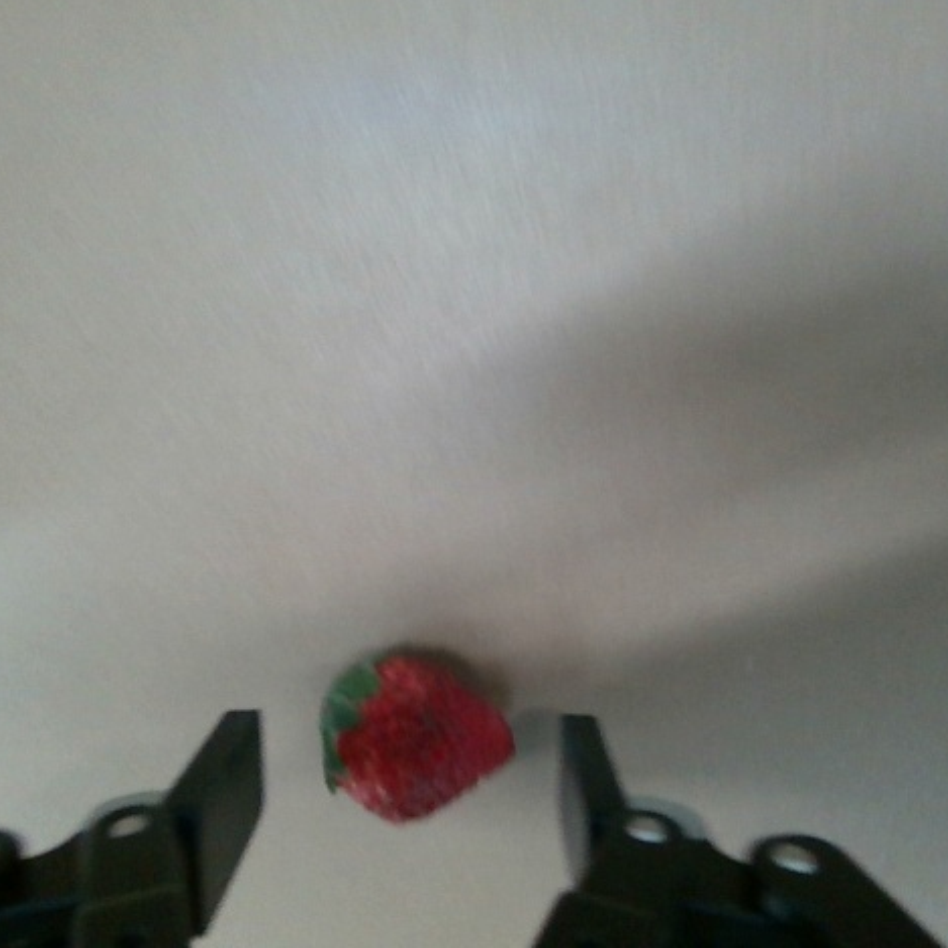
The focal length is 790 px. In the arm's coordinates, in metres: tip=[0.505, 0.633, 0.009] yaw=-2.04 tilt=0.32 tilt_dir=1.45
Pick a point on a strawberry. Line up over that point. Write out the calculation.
Strawberry: pixel (409, 736)
Spot straight below the gripper: (414, 750)
Error right in the image ≈ 0.000 m
Error up in the image ≈ 0.005 m
Image right, in the arm's axes = (cos(yaw), sin(yaw)) = (cos(-2.04), sin(-2.04)) = (-0.452, -0.892)
Image up, in the arm's axes = (-sin(yaw), cos(yaw)) = (0.892, -0.452)
Move = error right · image right + error up · image up = 0.000 · (-0.452, -0.892) + 0.005 · (0.892, -0.452) = (0.004, -0.002) m
Target = tip + move = (0.505, 0.633) + (0.004, -0.002) = (0.509, 0.631) m
Length of the move = √(0.004² + (-0.002)²) = 0.004 m
Lined up to begin with (within 0.02 m)? 0.004 < 0.02, so yes
